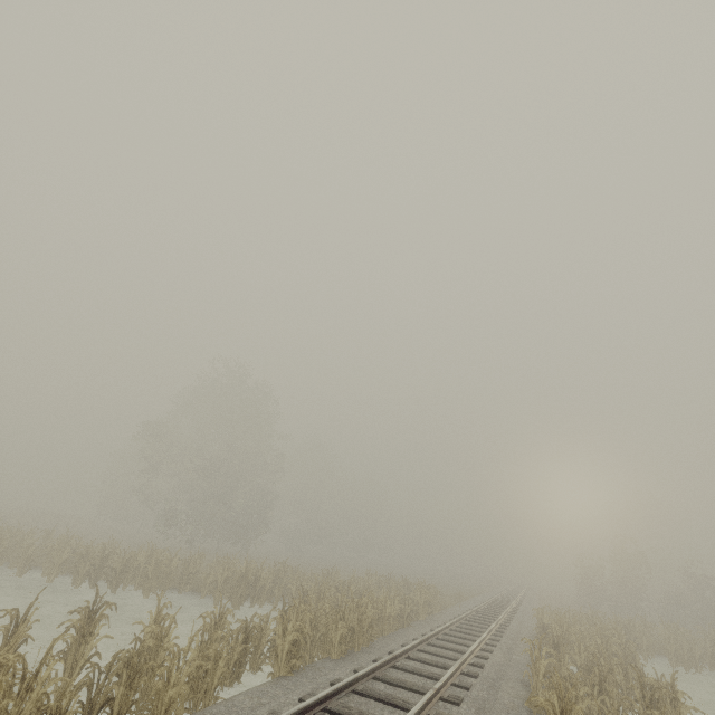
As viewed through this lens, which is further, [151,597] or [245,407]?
[245,407]

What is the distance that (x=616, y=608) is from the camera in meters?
33.9

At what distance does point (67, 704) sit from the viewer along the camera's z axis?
531 centimetres

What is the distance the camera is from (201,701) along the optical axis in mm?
7562

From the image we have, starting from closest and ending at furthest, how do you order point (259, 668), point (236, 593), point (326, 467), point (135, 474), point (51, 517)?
point (259, 668)
point (236, 593)
point (51, 517)
point (135, 474)
point (326, 467)

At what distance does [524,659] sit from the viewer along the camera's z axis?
508 inches

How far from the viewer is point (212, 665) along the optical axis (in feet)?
24.7

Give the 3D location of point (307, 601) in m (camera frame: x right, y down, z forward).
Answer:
(-1.88, 9.25, 13.55)

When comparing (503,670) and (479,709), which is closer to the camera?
(479,709)

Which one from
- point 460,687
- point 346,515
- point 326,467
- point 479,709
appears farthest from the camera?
point 346,515

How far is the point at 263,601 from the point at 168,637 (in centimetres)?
1153

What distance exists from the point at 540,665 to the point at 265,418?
3229cm

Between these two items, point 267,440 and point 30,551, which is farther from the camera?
point 267,440

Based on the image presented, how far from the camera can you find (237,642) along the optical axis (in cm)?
905

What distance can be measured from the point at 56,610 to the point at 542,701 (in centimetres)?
1593

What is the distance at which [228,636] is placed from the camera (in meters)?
8.36

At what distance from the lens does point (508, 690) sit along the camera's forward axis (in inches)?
372
